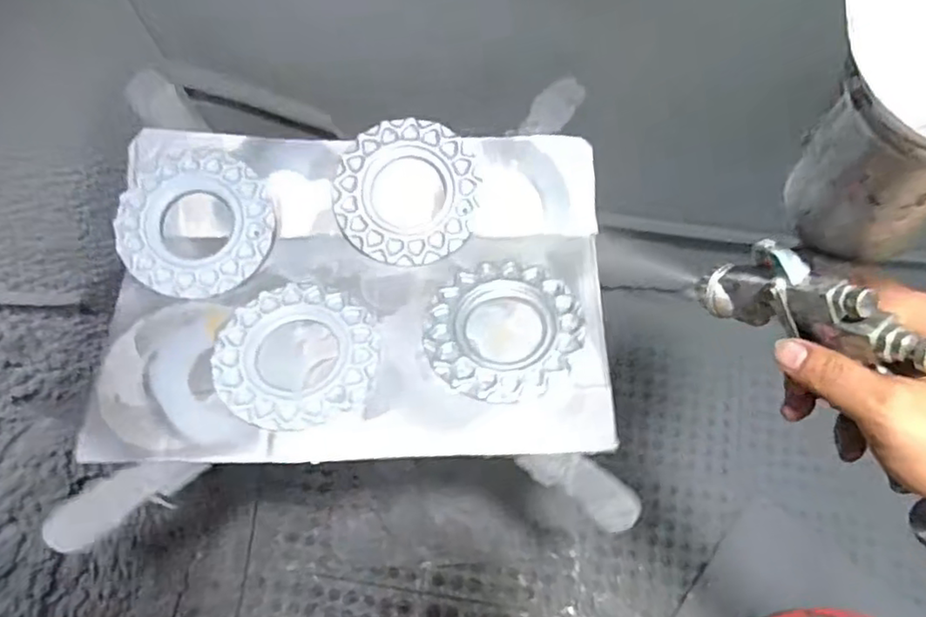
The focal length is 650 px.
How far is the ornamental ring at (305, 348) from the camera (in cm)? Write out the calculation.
Edge pixels: (210, 357), (380, 357)
Physical span ~ 17.1 cm
Span in pixels = 380 - 210 = 170 px
Distance from the camera = focal length * physical span / span in pixels = 650 * 17.1 / 170 = 65.4 cm
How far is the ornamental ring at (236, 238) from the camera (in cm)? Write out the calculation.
Edge pixels: (114, 224), (276, 224)
Physical span ~ 17.5 cm
Span in pixels = 276 - 114 = 162 px
Distance from the camera = focal length * physical span / span in pixels = 650 * 17.5 / 162 = 70.2 cm
